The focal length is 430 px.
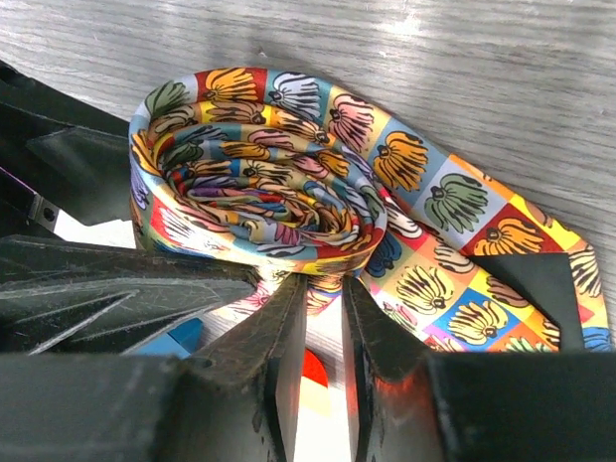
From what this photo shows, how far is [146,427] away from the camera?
3.5 cm

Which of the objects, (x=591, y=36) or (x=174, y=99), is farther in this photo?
(x=174, y=99)

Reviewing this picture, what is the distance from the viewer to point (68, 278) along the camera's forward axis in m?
0.115

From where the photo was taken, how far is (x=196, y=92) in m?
0.130

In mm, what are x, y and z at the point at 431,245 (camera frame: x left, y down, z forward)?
(-38, 5, 131)

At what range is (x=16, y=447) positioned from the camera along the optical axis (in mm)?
31

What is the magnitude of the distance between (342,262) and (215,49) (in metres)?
0.095

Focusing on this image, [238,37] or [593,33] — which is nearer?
[593,33]

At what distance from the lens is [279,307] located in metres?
0.109

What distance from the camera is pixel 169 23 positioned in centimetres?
16.7

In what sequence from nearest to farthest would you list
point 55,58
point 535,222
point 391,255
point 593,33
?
point 593,33 < point 535,222 < point 391,255 < point 55,58

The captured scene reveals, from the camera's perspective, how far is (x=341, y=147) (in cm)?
14.1

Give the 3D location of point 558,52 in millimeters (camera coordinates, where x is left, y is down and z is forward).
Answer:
(-60, -43, 100)

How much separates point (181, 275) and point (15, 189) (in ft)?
0.267

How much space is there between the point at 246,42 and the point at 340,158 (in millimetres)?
54

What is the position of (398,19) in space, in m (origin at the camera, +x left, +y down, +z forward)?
(-0.025, -0.058, 0.117)

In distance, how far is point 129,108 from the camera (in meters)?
0.207

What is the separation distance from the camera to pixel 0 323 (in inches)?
5.09

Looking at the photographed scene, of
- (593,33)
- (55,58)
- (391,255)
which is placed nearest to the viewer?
(593,33)

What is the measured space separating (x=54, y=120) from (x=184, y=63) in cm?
5.6

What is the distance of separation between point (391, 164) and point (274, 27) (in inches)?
2.34

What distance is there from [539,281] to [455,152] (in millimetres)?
45

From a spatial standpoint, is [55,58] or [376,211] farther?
[55,58]
